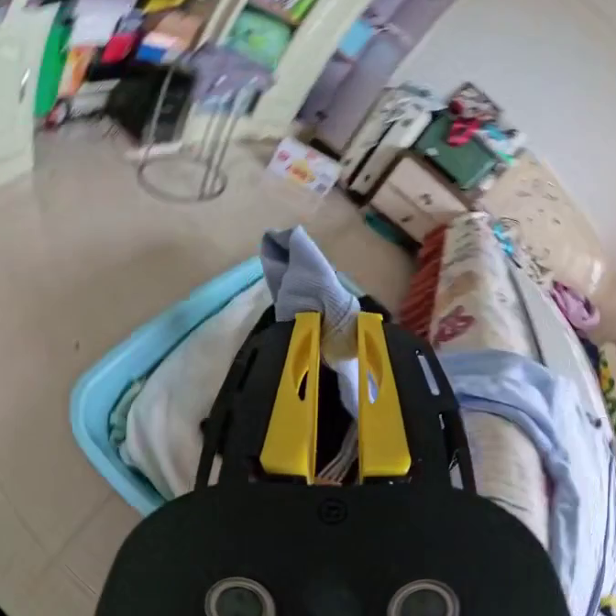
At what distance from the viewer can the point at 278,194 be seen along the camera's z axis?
53.00 inches

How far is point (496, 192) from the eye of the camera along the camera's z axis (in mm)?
1471

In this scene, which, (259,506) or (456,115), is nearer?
(259,506)

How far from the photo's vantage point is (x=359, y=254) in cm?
135.9

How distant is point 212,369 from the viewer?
396mm

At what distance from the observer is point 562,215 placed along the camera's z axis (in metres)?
1.266

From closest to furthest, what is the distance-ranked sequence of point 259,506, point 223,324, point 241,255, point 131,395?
point 259,506 < point 131,395 < point 223,324 < point 241,255

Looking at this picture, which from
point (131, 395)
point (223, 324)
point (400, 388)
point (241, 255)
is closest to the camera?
point (400, 388)

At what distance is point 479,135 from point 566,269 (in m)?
1.288

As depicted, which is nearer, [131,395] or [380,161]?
[131,395]

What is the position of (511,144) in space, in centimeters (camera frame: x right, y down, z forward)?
(134.3, -113.6, 117.9)

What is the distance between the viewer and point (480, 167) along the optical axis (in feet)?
4.254

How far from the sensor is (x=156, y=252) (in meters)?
0.787

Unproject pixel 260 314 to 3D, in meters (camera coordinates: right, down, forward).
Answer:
(-0.090, 0.013, 0.489)

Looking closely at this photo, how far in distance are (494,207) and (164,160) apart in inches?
86.02

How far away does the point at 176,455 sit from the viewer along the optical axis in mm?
292

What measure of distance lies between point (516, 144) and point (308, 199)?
1537 millimetres

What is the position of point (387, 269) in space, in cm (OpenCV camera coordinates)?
(43.8, -21.8, 137.4)

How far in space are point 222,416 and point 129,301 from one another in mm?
750

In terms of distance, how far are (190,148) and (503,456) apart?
181.4 cm

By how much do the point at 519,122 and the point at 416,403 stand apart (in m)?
2.342

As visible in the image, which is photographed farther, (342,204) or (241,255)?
(342,204)

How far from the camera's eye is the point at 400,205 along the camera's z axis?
147.2cm
